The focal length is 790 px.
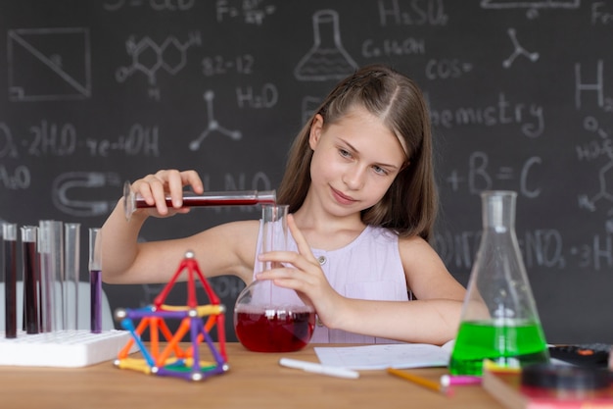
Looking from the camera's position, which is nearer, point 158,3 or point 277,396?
point 277,396

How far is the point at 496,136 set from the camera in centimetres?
309

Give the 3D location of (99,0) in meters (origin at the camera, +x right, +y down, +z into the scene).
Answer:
(-0.83, -0.82, 3.18)

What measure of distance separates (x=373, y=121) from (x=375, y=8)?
1602 millimetres

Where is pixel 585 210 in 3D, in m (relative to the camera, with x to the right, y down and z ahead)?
(1.08, 0.02, 3.05)

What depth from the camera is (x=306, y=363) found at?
93 cm

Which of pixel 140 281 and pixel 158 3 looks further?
pixel 158 3

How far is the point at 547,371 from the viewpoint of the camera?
66 centimetres

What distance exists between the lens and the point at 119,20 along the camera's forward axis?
10.4 ft

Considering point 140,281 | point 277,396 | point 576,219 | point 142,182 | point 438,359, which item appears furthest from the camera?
point 576,219

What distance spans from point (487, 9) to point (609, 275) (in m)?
1.14

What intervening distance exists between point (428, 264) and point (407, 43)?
4.94ft

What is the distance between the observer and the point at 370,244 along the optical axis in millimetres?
1881

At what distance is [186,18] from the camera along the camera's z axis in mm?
3180

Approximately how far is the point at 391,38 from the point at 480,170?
626 millimetres

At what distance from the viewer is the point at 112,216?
64.3 inches

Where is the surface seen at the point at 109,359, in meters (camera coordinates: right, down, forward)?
(-0.25, 0.20, 1.02)

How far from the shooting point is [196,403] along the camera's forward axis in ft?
2.40

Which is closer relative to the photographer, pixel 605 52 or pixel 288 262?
pixel 288 262

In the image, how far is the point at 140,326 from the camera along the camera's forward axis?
2.98 ft

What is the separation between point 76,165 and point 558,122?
1910 millimetres

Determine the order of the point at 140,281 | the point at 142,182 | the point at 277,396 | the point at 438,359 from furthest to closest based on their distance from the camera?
the point at 140,281 > the point at 142,182 > the point at 438,359 > the point at 277,396

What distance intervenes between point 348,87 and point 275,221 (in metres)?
0.79
